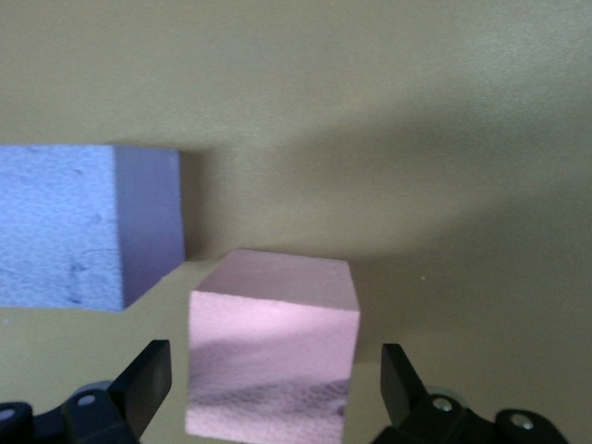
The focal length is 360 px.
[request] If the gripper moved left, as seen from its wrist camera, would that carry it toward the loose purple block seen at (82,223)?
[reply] Yes
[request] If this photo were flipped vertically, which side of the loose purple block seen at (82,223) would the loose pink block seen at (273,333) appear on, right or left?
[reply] Right
